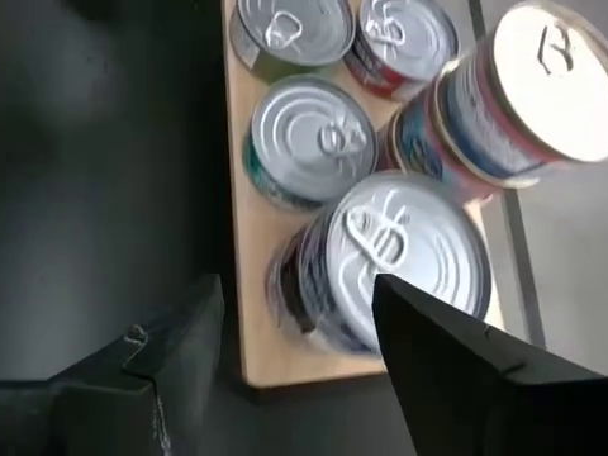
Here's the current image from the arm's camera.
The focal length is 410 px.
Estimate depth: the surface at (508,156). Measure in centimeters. Approx. 21.1 cm.
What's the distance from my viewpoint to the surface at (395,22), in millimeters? Approx. 312 mm.
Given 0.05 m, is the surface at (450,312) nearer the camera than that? No.
